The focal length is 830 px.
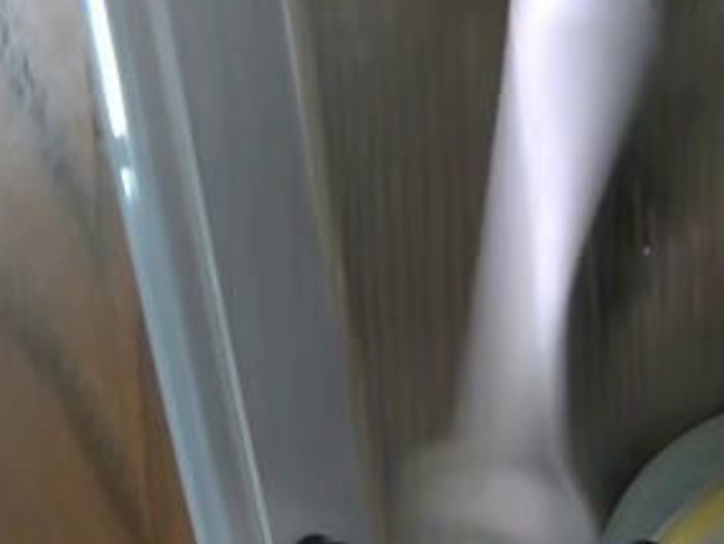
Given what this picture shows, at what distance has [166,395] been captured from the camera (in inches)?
8.41

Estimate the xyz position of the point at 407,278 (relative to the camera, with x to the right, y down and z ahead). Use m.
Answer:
(0.012, 0.002, 0.204)

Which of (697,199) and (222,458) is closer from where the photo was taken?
(697,199)

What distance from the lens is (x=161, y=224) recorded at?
0.20 m

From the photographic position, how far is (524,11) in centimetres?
19.0

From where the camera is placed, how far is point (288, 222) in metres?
0.20

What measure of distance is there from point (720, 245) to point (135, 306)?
145 mm

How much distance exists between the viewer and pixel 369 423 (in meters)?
0.21

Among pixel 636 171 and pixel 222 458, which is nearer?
pixel 636 171

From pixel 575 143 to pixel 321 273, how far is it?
0.227ft

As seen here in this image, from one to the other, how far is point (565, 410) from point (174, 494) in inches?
4.09

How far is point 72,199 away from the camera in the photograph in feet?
0.67

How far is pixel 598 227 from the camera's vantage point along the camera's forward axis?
0.20 metres

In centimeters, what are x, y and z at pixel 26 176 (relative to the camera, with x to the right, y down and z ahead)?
(-7.7, -2.2, 20.4)

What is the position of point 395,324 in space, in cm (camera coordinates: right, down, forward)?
(0.9, 1.3, 20.7)

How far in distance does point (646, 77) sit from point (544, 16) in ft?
0.09

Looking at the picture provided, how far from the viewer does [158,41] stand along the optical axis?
0.643ft

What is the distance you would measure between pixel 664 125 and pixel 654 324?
5.0cm

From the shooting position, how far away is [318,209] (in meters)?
0.20

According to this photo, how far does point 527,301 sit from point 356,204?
0.159 feet

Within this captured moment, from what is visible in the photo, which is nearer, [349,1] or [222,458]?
[349,1]
